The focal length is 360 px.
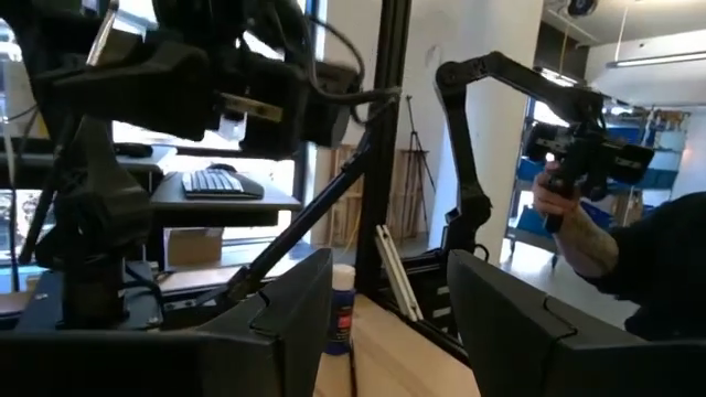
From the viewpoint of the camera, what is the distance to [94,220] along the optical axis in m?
0.347

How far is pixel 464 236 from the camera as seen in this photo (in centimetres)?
71.1

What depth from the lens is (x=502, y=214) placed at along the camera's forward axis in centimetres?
328.7

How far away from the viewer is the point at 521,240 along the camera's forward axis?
3504 mm

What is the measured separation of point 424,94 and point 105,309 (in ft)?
10.846

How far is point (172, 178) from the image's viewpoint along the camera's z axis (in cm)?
103.0

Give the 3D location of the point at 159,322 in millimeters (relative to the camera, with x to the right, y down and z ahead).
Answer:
(-217, 133, 391)

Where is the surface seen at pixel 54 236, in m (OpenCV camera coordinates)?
(-0.297, 0.034, 0.348)

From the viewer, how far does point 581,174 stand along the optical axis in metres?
0.437

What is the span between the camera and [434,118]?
3425 millimetres

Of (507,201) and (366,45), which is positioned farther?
(507,201)

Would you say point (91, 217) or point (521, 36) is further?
point (521, 36)

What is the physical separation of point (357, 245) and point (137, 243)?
0.998ft

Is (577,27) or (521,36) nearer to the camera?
(521,36)

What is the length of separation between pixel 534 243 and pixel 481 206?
3.177 metres

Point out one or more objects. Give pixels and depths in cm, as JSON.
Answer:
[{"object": "small bottle", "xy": [343, 312], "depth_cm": 39.3}]

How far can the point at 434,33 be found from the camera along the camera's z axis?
3167 millimetres
